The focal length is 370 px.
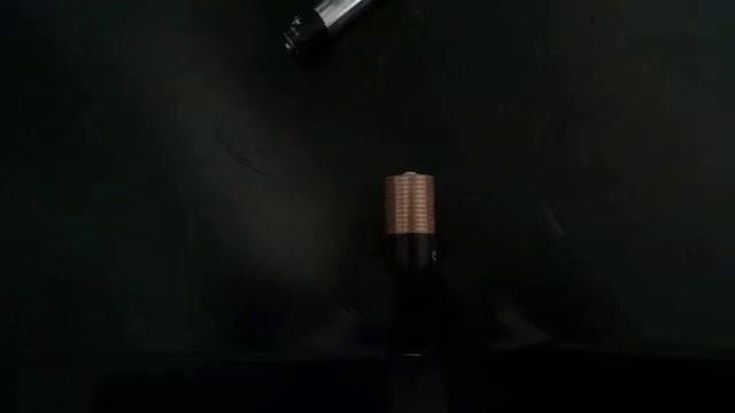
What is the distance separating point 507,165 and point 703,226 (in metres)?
0.055

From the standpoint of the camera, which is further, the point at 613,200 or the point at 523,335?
the point at 613,200

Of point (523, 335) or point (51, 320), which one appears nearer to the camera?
point (523, 335)

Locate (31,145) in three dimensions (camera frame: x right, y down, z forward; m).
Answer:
(-0.101, -0.019, 0.110)

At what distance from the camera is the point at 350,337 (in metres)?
0.062

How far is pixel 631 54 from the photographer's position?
10.2 cm

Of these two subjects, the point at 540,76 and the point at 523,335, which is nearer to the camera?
the point at 523,335

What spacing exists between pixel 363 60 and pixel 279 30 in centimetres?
2.6

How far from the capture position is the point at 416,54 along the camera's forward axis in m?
0.105

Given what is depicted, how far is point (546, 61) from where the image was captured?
103 millimetres

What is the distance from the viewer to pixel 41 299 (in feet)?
0.352

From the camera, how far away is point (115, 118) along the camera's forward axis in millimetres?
109

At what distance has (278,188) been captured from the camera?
10.5 cm

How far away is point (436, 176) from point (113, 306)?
10.0cm

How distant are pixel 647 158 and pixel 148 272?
14.3 cm

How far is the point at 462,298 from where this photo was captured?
7.5cm

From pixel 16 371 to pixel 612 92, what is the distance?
7.34 inches

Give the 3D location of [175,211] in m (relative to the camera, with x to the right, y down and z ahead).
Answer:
(-0.056, 0.001, 0.107)

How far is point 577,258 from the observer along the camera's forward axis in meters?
0.100

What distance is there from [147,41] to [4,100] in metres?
0.047

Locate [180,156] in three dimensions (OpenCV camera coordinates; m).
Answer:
(-0.055, -0.015, 0.107)
